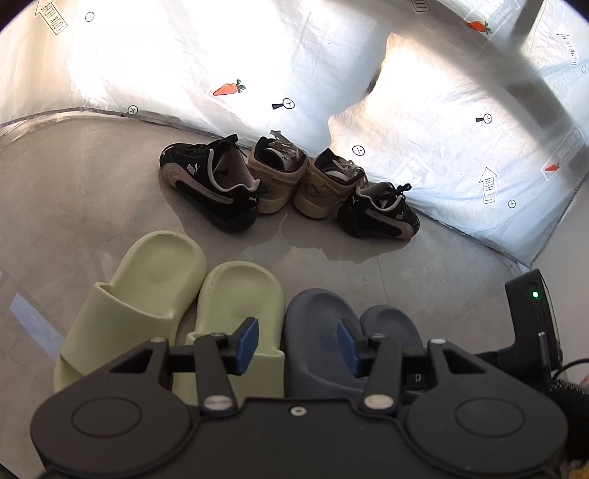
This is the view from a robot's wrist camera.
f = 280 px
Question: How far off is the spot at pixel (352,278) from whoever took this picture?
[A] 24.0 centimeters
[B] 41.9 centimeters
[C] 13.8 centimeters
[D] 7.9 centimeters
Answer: B

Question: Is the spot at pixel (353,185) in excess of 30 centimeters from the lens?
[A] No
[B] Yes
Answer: B

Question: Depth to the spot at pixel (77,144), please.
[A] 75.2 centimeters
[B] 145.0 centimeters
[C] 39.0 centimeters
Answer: C

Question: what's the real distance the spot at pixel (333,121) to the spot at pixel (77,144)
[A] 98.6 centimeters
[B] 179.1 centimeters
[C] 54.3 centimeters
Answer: C

